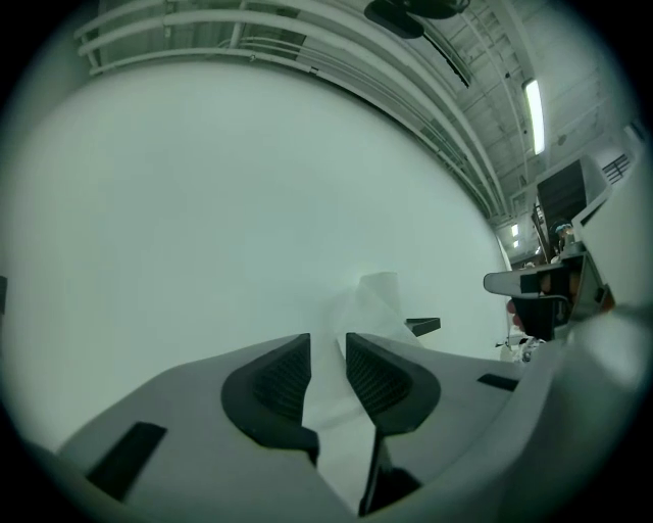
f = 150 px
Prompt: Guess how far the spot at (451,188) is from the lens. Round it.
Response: The camera is 121 cm from the spot at (451,188).

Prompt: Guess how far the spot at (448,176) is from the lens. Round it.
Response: The camera is 138 cm from the spot at (448,176).

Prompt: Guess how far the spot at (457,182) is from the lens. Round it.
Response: The camera is 161 cm from the spot at (457,182).

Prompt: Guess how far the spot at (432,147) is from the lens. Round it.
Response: The camera is 117 cm from the spot at (432,147).

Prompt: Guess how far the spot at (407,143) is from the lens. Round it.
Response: The camera is 101 cm from the spot at (407,143).

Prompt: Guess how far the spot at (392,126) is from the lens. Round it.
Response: The camera is 103 cm from the spot at (392,126).

